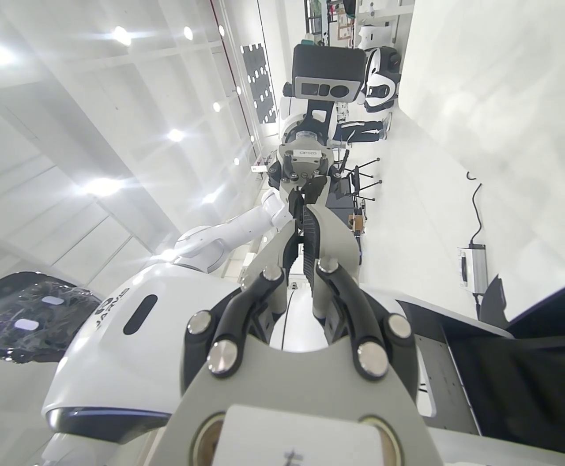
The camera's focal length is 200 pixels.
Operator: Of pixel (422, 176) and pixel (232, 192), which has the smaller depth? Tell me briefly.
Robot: Pixel (422, 176), I think.
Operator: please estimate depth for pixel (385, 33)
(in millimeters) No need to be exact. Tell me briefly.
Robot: 2584 millimetres.
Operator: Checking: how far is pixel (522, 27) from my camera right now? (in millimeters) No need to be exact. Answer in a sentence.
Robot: The camera is 176 millimetres from pixel (522, 27).
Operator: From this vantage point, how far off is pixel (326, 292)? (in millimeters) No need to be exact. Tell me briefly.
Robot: Depth: 86 millimetres.
